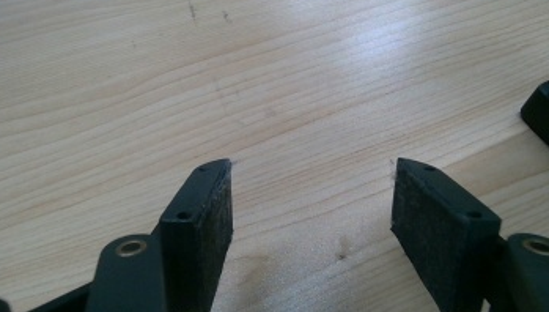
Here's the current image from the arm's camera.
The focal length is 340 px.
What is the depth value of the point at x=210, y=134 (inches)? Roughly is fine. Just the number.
7
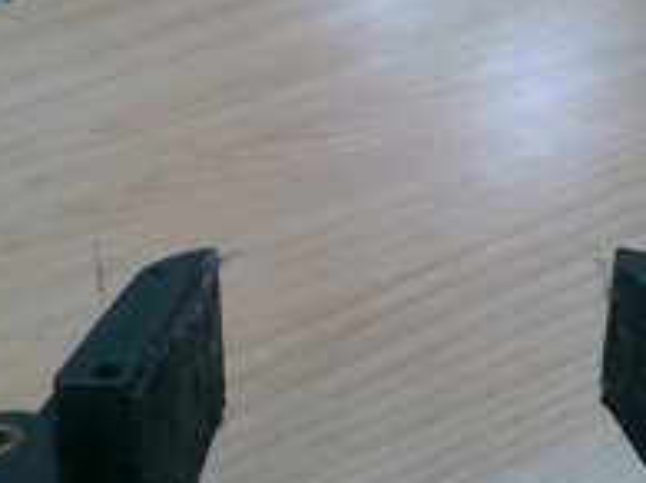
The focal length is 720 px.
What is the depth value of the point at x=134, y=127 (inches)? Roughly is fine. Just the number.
13
